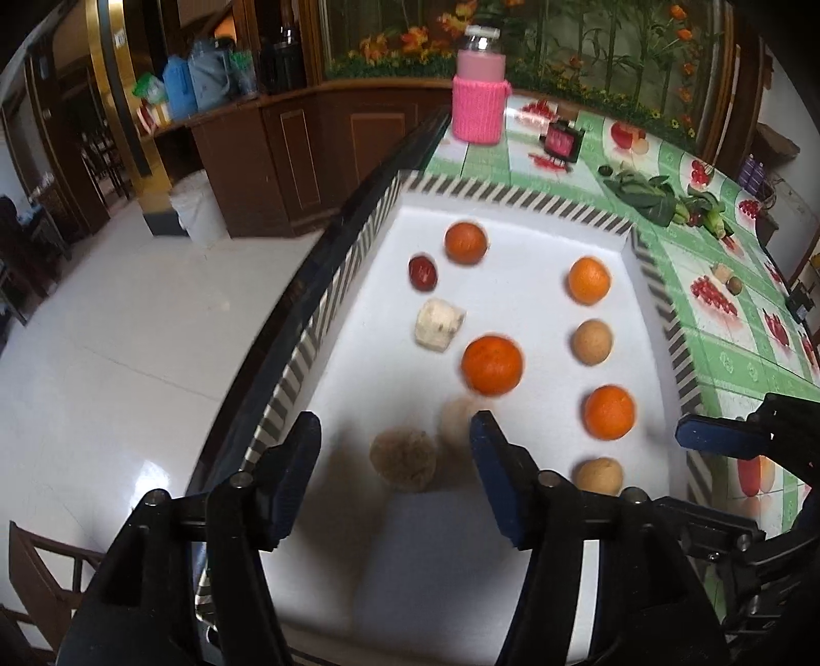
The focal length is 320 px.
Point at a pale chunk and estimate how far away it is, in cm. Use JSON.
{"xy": [438, 324], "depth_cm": 16.5}
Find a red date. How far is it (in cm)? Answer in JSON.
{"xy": [423, 273], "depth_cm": 20.2}
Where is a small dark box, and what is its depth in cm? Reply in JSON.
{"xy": [561, 141], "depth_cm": 35.2}
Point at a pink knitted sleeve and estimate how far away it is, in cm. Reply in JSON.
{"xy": [479, 98], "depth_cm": 32.8}
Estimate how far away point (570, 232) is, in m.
0.24
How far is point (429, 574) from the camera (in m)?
0.11
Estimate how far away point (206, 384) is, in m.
1.01
